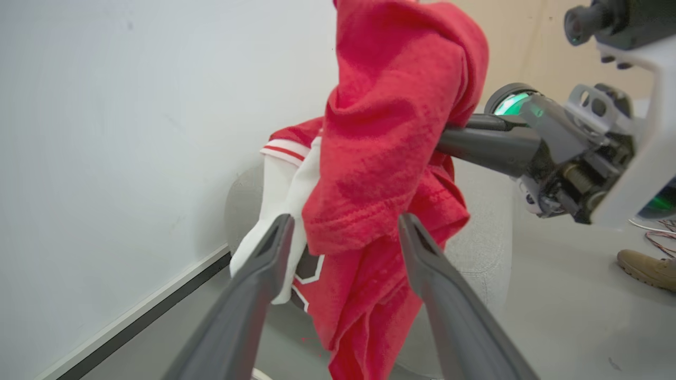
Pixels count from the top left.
What is the distance between the camera and the point at (518,92)?
around 0.203 m
What's the camera depth reading for the point at (350,213)?
around 0.123 m
Okay, the point at (143,316) versus the point at (390,91): which one's closer to the camera?
the point at (390,91)
Tell me the distance from the viewpoint to the point at (133,189).
around 0.492 m
Give me the range from the camera to the point at (93,75).
around 0.387 m
In this picture, how far from the camera is the point at (567,366)?
around 0.559 m
Between the point at (133,189) and the point at (518,92), what's the distance?
around 0.621 m
So how far is the point at (93,75) from the point at (350,213)?
around 0.519 m
